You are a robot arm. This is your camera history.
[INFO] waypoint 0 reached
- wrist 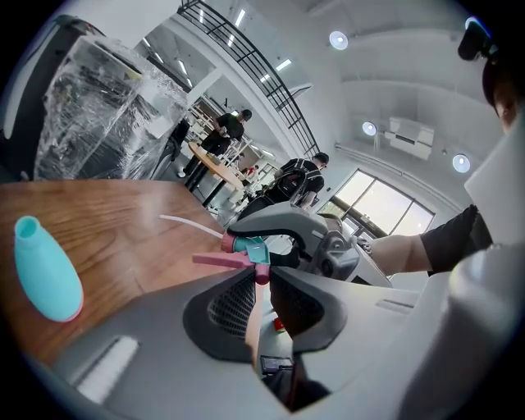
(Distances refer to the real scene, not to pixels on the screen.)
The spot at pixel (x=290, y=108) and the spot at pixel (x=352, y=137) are 10.5 feet apart.
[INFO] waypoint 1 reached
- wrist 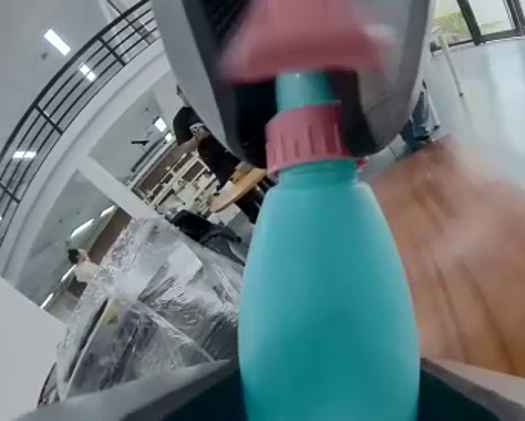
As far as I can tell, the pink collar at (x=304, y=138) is 0.2 feet from the camera.
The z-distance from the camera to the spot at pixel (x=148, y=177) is 13.5 feet.
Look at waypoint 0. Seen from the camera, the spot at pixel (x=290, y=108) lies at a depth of 10.9 feet.
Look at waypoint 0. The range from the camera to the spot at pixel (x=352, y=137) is 14.2 feet.
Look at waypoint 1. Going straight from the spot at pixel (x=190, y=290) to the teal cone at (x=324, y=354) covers 2.0 feet.
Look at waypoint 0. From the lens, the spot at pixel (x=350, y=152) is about 13.9 feet away.
